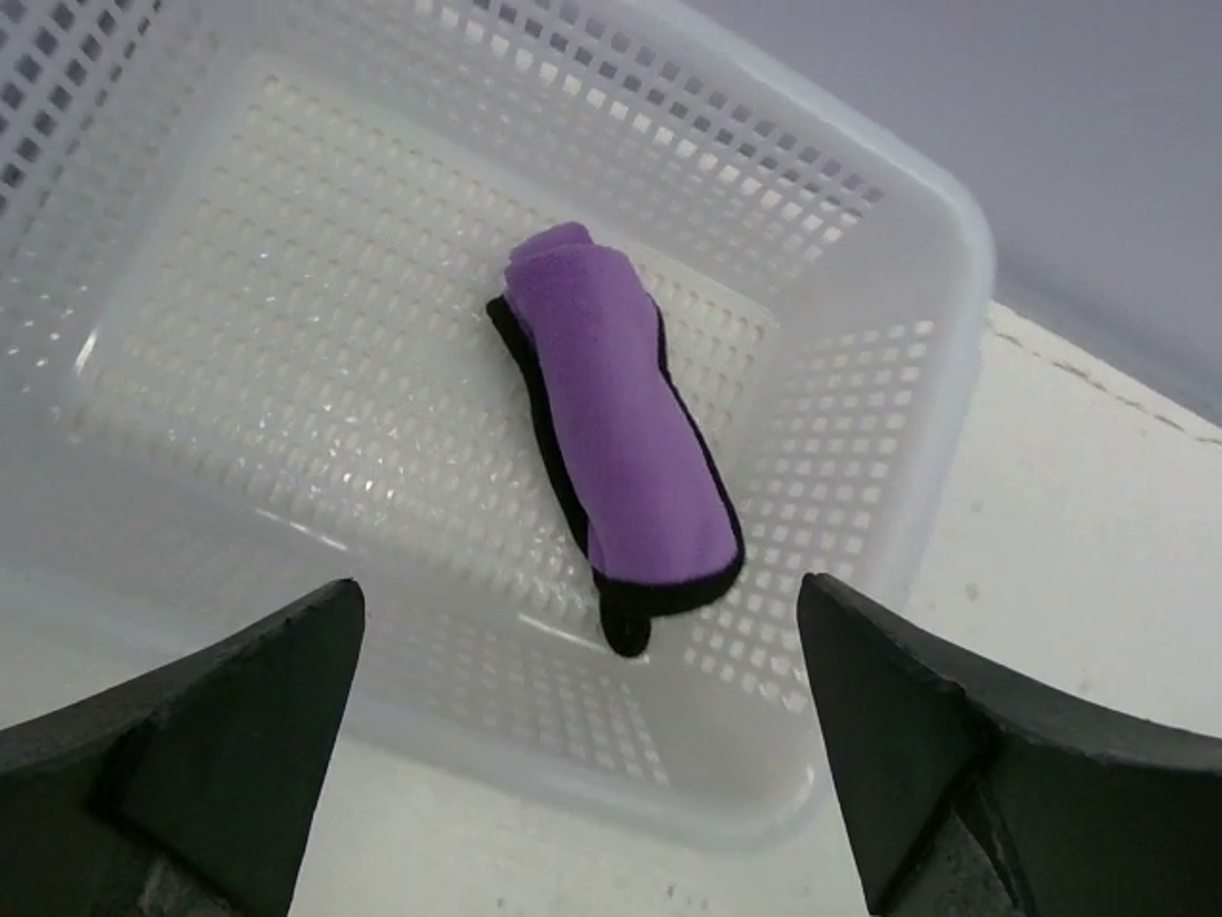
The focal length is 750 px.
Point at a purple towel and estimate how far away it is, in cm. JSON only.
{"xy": [638, 488], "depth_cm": 29.3}
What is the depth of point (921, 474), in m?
0.271
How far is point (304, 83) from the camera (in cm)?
31.8
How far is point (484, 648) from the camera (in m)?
0.296
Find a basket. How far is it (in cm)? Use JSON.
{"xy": [270, 201], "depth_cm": 31.1}
